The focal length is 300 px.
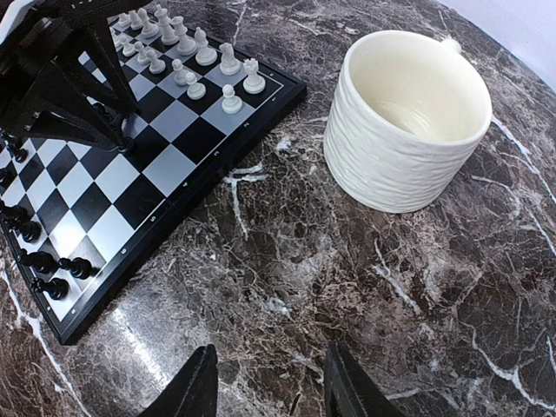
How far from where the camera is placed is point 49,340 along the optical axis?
0.19 meters

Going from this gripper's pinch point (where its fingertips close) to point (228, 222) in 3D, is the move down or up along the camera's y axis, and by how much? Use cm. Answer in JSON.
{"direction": "up", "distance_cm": 4.2}

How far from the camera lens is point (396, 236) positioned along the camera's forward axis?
19.6 cm

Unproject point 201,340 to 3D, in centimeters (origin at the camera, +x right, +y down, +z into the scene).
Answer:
(-4.6, 8.8, 18.3)

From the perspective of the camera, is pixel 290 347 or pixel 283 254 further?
pixel 283 254

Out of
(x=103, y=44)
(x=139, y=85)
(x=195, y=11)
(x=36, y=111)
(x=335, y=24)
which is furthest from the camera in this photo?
(x=195, y=11)

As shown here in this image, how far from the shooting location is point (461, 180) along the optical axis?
8.12 inches

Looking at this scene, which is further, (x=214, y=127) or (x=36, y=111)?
(x=214, y=127)

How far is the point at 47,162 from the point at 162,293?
0.567 feet

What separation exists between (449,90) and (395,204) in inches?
3.35

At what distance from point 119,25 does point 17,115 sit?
248mm

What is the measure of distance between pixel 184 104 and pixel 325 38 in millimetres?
160

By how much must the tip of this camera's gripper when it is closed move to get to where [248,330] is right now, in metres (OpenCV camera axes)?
(-0.014, 0.027, 0.090)

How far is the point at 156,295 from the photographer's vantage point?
0.641ft

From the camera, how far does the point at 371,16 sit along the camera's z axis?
280 millimetres

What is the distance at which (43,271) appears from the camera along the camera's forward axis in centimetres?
18.8

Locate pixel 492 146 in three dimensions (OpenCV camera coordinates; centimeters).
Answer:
(20.1, -5.7, 21.4)

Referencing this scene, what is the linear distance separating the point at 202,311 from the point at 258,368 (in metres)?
0.05

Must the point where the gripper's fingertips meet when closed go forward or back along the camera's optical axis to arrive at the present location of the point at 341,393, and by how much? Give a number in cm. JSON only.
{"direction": "back", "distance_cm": 1.7}

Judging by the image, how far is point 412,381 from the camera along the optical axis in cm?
16.2

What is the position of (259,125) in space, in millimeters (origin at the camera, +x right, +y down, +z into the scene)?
(-8, -63, 217)

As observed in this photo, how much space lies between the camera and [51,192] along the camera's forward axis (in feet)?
0.70

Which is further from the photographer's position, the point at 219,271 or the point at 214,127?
the point at 214,127

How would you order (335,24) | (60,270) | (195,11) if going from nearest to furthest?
(60,270) → (335,24) → (195,11)

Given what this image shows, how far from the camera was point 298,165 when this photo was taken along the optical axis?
0.724ft

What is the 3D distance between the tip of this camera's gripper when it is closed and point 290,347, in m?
0.09

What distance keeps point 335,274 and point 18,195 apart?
11.57 inches
